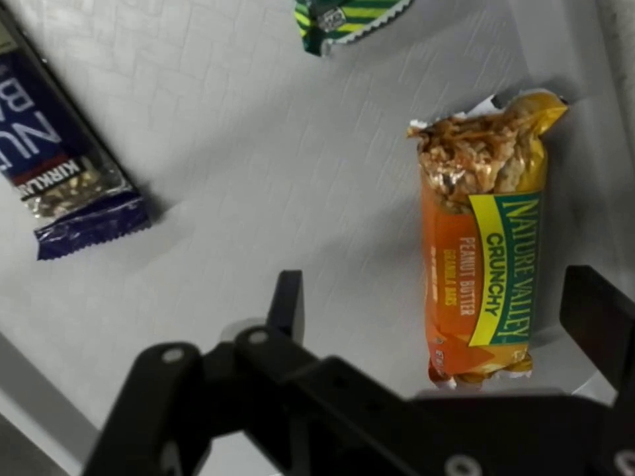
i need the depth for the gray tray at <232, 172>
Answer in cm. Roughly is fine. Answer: 19 centimetres, roughly.
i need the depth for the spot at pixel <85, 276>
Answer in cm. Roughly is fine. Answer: 22 centimetres, roughly.
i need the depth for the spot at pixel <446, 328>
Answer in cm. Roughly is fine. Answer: 19 centimetres, roughly.
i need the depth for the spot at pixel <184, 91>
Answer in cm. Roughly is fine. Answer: 18 centimetres, roughly.
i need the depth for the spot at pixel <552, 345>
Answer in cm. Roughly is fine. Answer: 22 centimetres, roughly.
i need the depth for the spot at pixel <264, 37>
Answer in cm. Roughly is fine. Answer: 17 centimetres, roughly.
